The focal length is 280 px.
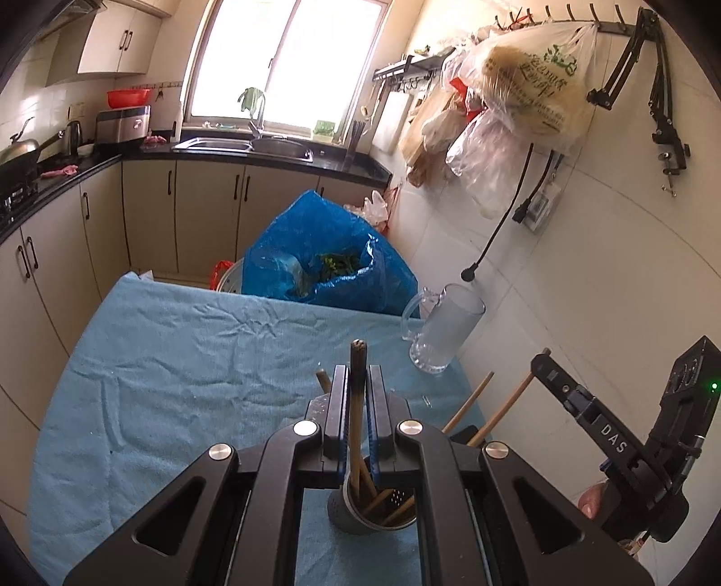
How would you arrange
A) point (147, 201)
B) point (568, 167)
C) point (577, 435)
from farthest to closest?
point (147, 201) → point (568, 167) → point (577, 435)

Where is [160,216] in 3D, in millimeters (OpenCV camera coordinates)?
(-1052, -455, 1149)

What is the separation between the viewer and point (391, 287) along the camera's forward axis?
0.696 m

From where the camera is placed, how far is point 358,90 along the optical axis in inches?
54.95

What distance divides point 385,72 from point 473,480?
168.6 cm

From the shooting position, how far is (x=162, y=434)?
249 mm

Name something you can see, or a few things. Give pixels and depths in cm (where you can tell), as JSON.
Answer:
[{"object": "blue bag", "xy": [316, 253], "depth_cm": 76.1}, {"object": "glass mug", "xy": [444, 329]}, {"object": "grey holder", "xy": [372, 505], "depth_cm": 20.7}, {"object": "dark-topped chopstick", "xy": [358, 392], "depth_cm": 11.5}]

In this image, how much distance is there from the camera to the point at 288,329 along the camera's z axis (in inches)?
18.27

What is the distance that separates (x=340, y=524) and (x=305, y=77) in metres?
2.060

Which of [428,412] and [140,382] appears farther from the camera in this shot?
[428,412]

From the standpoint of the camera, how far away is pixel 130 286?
1.314 ft

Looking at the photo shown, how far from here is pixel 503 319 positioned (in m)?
0.562

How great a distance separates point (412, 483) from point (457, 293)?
1.363 ft

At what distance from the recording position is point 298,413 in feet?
1.141

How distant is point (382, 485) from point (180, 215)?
1.539m

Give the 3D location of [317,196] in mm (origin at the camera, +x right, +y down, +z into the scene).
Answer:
(-104, -272, 677)

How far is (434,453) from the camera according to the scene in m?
0.067

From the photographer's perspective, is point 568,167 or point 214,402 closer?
point 214,402
